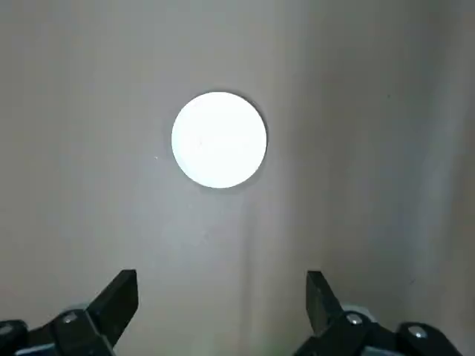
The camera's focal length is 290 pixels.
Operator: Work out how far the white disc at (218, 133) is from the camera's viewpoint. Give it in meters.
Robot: Approx. 0.572 meters.
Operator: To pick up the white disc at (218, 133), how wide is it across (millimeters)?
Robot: Approx. 186 millimeters.
